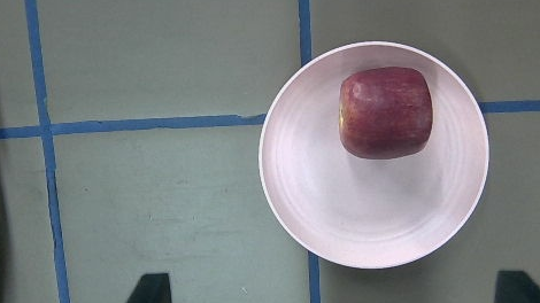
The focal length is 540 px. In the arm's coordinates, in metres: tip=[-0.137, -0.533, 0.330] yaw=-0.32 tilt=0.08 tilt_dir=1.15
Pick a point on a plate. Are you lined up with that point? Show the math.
Plate: at (376, 223)
Where the gripper would land: (311, 154)
Gap right in the picture ≈ 0.057 m
Gap up in the picture ≈ -0.064 m
Picture right, in the arm's axes = (cos(yaw), sin(yaw)) = (cos(-0.32), sin(-0.32)) = (0.949, -0.315)
Picture up, in the arm's axes = (-sin(yaw), cos(yaw)) = (0.315, 0.949)
Move = gap right * picture right + gap up * picture up = 0.057 * (0.949, -0.315) + (-0.064) * (0.315, 0.949) = (0.034, -0.079) m
Target = tip + move = (-0.137, -0.533) + (0.034, -0.079) = (-0.103, -0.612) m
Distance to move = sqrt(0.034^2 + (-0.079)^2) = 0.086 m
Lined up (within 0.02 m)? 0.086 >= 0.02, so no
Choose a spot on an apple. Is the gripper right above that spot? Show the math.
Apple: at (385, 113)
Where the gripper would land: (311, 154)
Gap right in the picture ≈ 0.053 m
Gap up in the picture ≈ 0.040 m
Picture right, in the arm's axes = (cos(yaw), sin(yaw)) = (cos(-0.32), sin(-0.32)) = (0.949, -0.315)
Picture up, in the arm's axes = (-sin(yaw), cos(yaw)) = (0.315, 0.949)
Move = gap right * picture right + gap up * picture up = 0.053 * (0.949, -0.315) + 0.040 * (0.315, 0.949) = (0.063, 0.021) m
Target = tip + move = (-0.137, -0.533) + (0.063, 0.021) = (-0.074, -0.512) m
Distance to move = sqrt(0.063^2 + 0.021^2) = 0.066 m
Lined up (within 0.02 m)? 0.066 >= 0.02, so no
